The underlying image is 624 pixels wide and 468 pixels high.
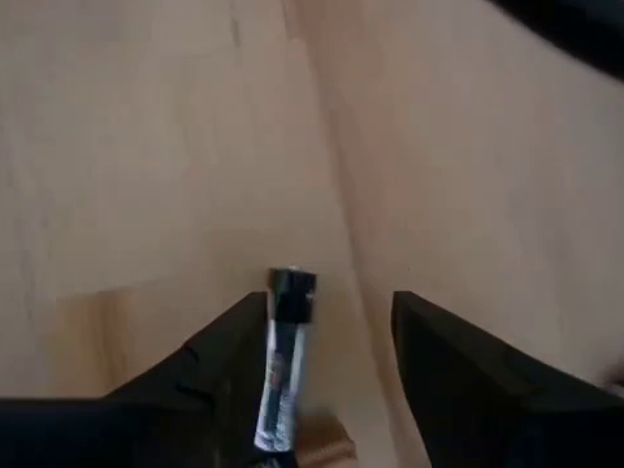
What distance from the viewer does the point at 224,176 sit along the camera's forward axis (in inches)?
4.80

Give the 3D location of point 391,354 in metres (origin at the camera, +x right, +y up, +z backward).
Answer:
(0.024, -0.036, -0.127)

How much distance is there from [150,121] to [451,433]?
4.25 inches

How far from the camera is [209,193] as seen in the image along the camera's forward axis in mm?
121

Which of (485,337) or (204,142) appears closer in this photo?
(485,337)

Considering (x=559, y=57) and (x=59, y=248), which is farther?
(x=559, y=57)

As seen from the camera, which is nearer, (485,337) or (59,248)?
(485,337)

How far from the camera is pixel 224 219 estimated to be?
0.397ft

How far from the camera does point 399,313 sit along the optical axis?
9.8 centimetres

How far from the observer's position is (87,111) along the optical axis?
11.6 centimetres

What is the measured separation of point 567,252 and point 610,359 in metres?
0.037

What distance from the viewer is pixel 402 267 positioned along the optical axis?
130 mm

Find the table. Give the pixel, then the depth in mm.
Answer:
[64, 155], 114 mm

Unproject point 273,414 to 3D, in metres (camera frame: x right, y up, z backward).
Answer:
(-0.010, -0.048, -0.111)

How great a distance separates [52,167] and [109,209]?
0.020m

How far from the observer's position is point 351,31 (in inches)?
5.19

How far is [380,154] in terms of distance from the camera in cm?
13.1

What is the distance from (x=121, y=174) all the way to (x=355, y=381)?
91 mm
